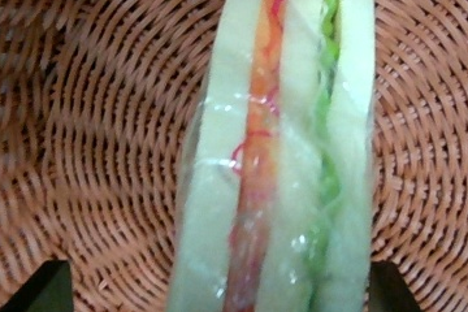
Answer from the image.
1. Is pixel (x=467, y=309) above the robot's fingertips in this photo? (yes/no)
No.
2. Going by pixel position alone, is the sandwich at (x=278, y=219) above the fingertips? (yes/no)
Yes.
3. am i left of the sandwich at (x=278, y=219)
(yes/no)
Yes.
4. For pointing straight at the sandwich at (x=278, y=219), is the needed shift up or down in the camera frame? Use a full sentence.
For the jaws to point directly at the sandwich at (x=278, y=219), the camera frame direction is up.
